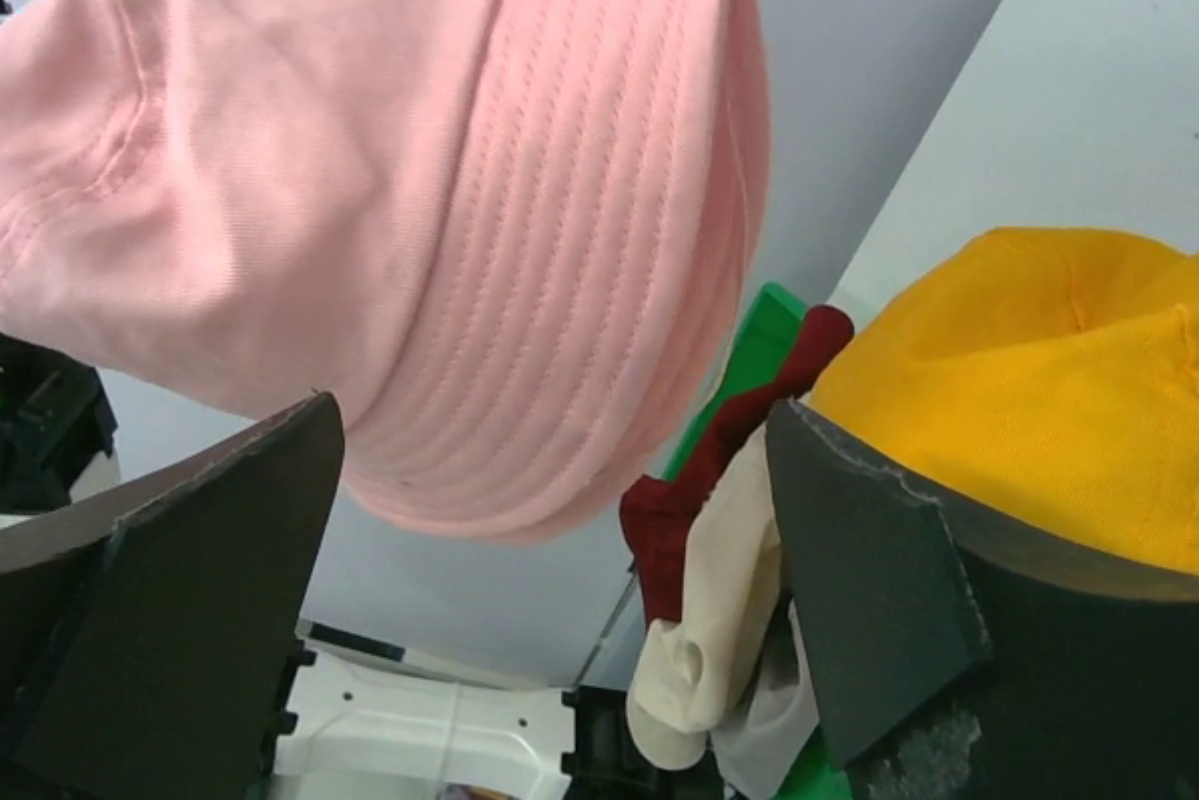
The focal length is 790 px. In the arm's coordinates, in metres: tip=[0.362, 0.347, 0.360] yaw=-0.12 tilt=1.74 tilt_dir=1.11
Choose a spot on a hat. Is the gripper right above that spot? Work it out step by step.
Hat: pixel (1041, 377)
Spot straight below the gripper: right of the picture
Gap right in the picture ≈ 0.043 m (measured in the arm's xy plane; from this camera angle, the point appears left of the landing spot)
Gap up in the picture ≈ 0.027 m
Picture right, in the arm's axes = (cos(yaw), sin(yaw)) = (cos(-0.12), sin(-0.12)) = (0.993, -0.120)
Picture up, in the arm's axes = (-sin(yaw), cos(yaw)) = (0.120, 0.993)
Move = gap right * picture right + gap up * picture up = 0.043 * (0.993, -0.120) + 0.027 * (0.120, 0.993) = (0.046, 0.022) m
Target = tip + move = (0.362, 0.347) + (0.046, 0.022) = (0.408, 0.369) m
Distance to move = sqrt(0.046^2 + 0.022^2) = 0.051 m
Lined up (within 0.02 m)? 0.051 >= 0.02, so no
